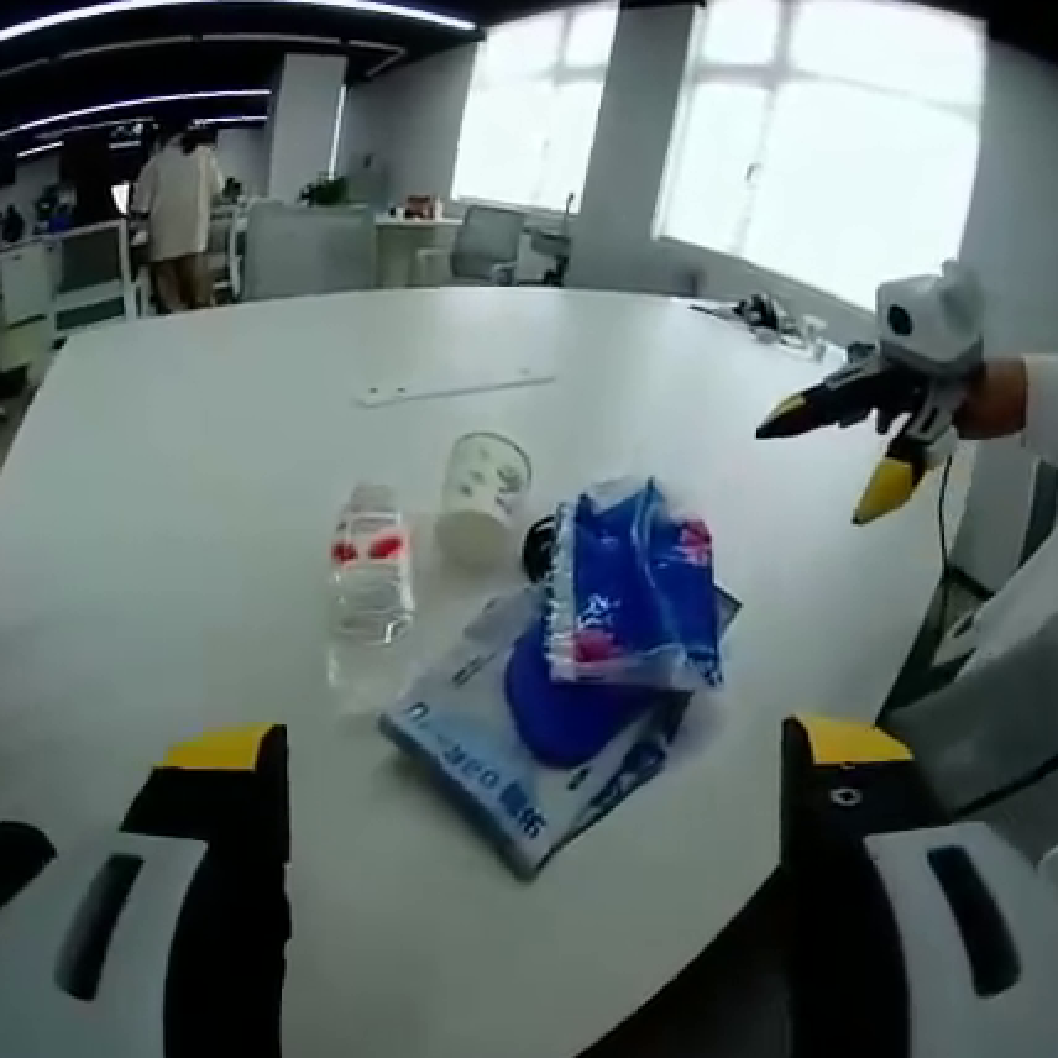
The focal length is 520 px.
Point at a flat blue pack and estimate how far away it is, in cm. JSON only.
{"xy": [515, 747], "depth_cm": 24.4}
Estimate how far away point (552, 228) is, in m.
3.299
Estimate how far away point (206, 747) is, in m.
0.083
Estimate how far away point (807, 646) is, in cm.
35.3
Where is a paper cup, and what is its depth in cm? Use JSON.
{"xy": [480, 490], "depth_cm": 35.7}
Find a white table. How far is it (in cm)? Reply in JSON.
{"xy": [174, 480], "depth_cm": 39.0}
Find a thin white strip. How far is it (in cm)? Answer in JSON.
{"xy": [451, 381], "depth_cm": 66.7}
